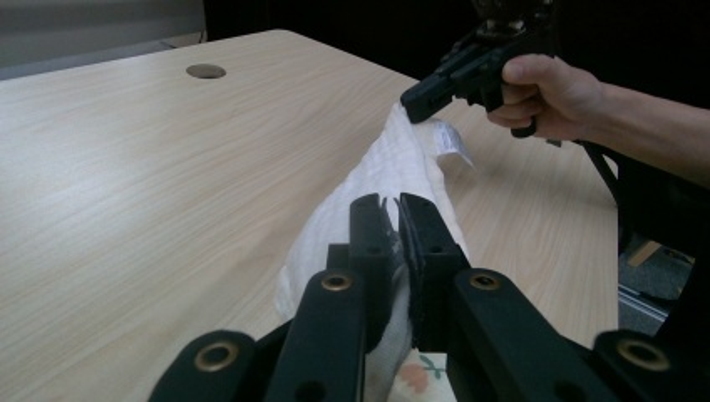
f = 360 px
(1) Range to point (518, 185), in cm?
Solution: 39.6 centimeters
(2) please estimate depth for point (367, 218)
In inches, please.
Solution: 3.8 inches
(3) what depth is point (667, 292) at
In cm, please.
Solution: 127.6 centimeters
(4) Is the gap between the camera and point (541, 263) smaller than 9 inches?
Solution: no
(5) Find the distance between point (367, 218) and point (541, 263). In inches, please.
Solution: 10.5 inches
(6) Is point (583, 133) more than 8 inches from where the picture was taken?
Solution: yes
